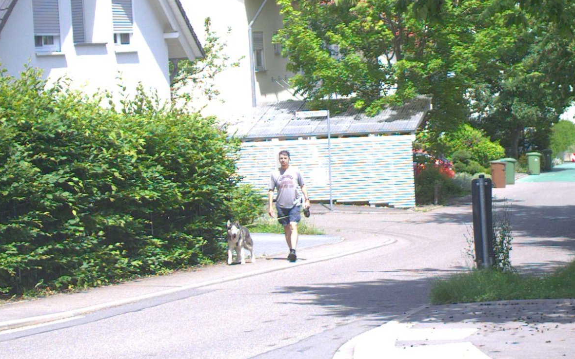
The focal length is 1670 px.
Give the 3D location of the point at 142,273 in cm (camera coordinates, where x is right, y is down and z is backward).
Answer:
(-198, 127, -2273)

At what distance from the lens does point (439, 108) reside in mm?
49022

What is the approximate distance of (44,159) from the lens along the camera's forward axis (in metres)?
19.3

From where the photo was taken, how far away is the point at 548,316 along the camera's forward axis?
1461 cm

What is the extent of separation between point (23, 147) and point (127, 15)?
15782 millimetres

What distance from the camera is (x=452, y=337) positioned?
1309 centimetres

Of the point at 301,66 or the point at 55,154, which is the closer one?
the point at 55,154

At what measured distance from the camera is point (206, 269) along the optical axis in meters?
24.8

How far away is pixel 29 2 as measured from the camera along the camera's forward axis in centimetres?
2789

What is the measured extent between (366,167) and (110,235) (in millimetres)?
27121

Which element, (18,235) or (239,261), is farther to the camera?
(239,261)

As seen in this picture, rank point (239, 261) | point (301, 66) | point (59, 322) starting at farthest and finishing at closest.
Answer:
point (301, 66) → point (239, 261) → point (59, 322)

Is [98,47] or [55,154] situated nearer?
[55,154]

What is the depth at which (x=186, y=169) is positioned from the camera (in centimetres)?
2499

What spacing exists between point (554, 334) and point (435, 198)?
38.6m

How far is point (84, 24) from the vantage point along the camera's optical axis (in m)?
32.0

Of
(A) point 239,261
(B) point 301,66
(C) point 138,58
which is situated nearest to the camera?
(A) point 239,261

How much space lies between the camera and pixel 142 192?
22.0 m

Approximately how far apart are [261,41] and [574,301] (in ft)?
118

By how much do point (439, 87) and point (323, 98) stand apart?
4.52 metres

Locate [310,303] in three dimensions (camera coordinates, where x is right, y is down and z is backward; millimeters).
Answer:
(258, 1348, -18340)

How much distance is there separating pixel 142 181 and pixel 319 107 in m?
28.7

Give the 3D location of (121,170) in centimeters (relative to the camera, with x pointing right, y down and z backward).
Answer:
(-212, -11, -2125)
